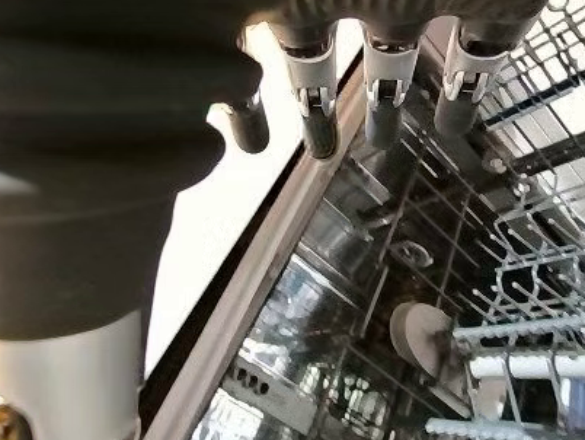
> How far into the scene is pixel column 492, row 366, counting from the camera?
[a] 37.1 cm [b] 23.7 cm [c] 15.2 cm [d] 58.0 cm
a
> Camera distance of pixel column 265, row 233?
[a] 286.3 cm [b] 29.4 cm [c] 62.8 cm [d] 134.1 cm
b
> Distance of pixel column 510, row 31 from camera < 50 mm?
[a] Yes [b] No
b
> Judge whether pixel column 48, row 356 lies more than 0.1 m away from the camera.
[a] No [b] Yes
a
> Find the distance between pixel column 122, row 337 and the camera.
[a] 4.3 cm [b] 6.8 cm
b
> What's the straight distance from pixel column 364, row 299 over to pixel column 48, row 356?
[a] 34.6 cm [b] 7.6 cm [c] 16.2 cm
a
